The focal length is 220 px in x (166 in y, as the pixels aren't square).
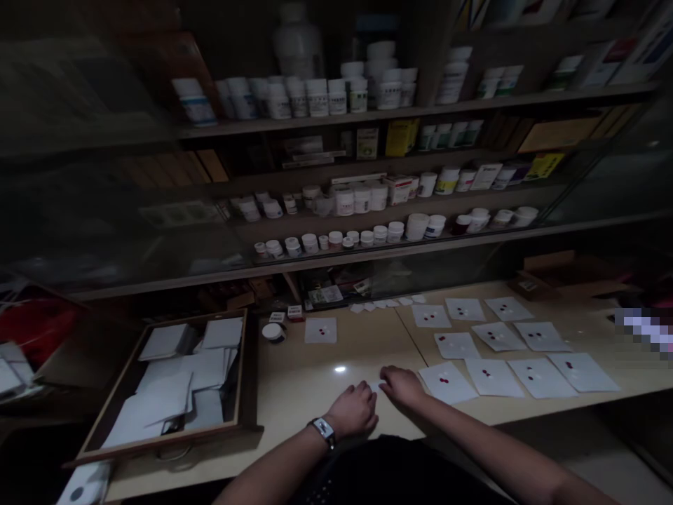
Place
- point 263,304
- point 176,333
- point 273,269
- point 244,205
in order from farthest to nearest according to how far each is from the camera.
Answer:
point 263,304
point 176,333
point 273,269
point 244,205

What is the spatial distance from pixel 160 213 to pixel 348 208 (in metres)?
0.41

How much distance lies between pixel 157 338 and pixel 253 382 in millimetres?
318

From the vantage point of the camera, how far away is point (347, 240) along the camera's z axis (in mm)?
544

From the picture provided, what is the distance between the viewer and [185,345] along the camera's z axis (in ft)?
2.01

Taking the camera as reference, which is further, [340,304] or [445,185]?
[340,304]

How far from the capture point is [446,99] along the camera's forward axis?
0.33m

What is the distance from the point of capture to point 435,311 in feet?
2.43

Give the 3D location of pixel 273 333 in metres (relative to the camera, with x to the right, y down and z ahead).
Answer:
(-0.178, 0.299, 0.617)

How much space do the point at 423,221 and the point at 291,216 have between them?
0.32 metres

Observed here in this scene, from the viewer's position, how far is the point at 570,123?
45.8 cm

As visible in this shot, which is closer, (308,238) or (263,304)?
(308,238)

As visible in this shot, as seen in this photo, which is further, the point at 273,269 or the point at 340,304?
the point at 340,304

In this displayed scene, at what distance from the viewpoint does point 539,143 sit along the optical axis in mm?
485

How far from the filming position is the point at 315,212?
49.8 centimetres

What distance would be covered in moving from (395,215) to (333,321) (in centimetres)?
47.4

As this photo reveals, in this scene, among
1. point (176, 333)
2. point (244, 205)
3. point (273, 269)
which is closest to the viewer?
point (244, 205)

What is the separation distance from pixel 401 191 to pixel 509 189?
0.981ft

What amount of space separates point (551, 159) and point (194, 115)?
2.422ft

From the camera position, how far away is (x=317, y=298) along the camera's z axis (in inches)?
30.48

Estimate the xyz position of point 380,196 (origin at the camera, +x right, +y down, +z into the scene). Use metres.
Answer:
(0.096, -0.163, 0.487)

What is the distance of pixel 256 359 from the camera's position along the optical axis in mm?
623

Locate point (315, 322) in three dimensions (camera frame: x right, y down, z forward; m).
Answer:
(-0.069, 0.299, 0.716)
